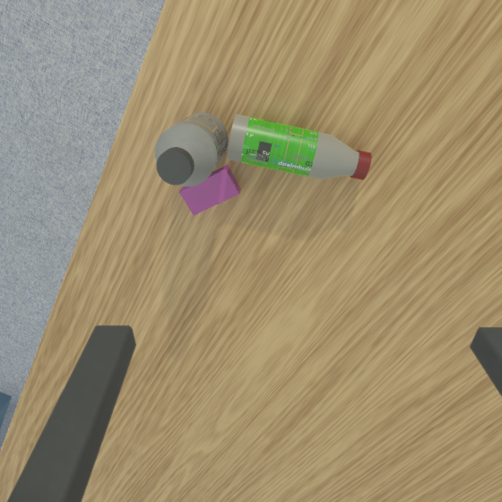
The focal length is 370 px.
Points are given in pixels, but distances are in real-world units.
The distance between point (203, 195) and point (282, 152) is 4 in.
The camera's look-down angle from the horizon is 62°.
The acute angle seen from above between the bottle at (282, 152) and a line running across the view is 11°.
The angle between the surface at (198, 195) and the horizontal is 0°.
